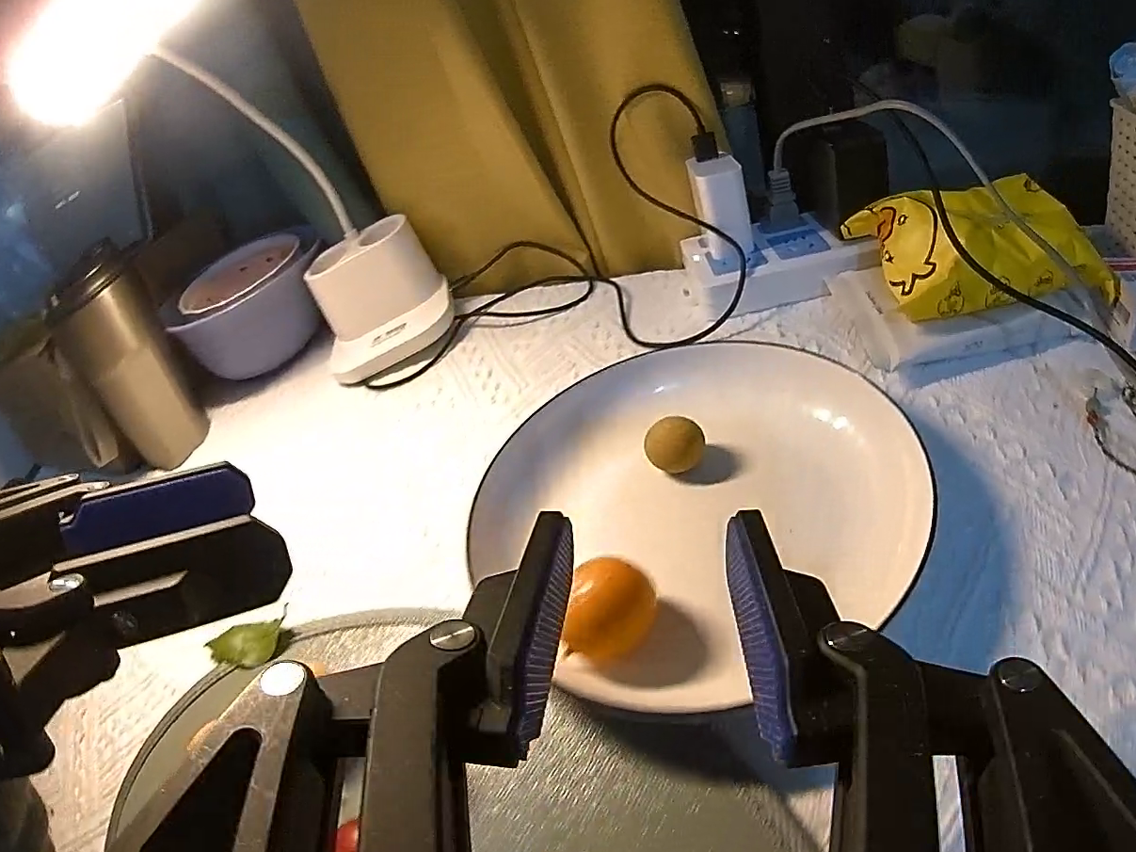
Turn the picture upside down. Is the small tan-green round fruit at (x=676, y=443) now to the left or right of the green leaf?
(1) right (2) left
Answer: 2
After a 90-degree clockwise rotation of the image, is the small tan-green round fruit at (x=676, y=443) positioned above or below the green leaf?
(1) above (2) below
Answer: 2
Tapping the white plate at (x=855, y=502) on its right edge sends it which way, toward the centre or away from the centre of the image?
(1) away from the centre (2) toward the centre
Answer: 2
In a NumPy image array indexed as img[row, col] with row 0 at the top, is the row index of the small tan-green round fruit at (x=676, y=443) larger than that of the green leaf?
(1) no (2) yes
Answer: 1
